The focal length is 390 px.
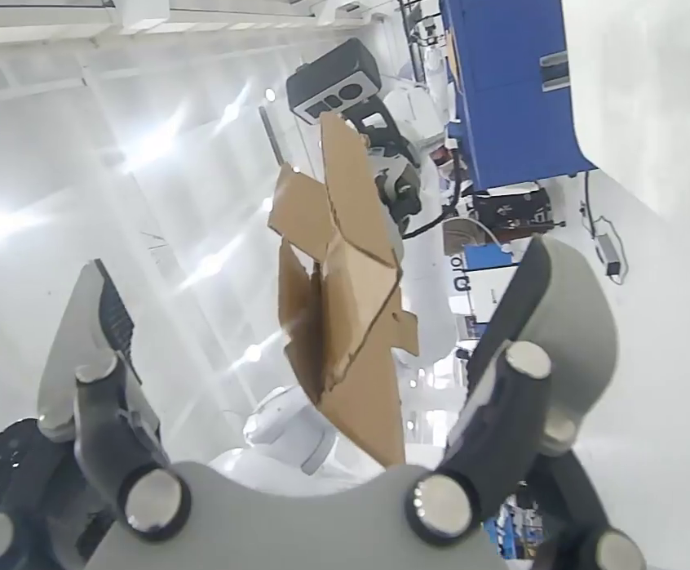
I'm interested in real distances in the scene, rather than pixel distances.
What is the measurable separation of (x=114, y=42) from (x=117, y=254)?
8.211 ft

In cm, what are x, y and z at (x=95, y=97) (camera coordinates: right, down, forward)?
(-261.2, -199.1, 365.7)

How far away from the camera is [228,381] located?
4.871 m

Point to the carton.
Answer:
(347,306)

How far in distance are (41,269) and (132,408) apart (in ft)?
13.289

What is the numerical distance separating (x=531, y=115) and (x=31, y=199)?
3.877m

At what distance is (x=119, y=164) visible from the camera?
3.855 m

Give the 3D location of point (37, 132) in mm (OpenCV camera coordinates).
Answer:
(-2856, -1408, 3154)

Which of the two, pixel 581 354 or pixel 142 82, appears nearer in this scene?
pixel 581 354

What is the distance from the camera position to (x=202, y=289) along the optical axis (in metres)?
4.682

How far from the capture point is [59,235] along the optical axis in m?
3.306

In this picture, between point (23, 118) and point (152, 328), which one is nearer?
point (23, 118)

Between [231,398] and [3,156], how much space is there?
3.566m

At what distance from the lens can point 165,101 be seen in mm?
4438

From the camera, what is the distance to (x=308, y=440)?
65.1cm

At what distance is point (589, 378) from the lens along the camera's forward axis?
0.085 m

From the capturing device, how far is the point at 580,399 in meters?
0.084
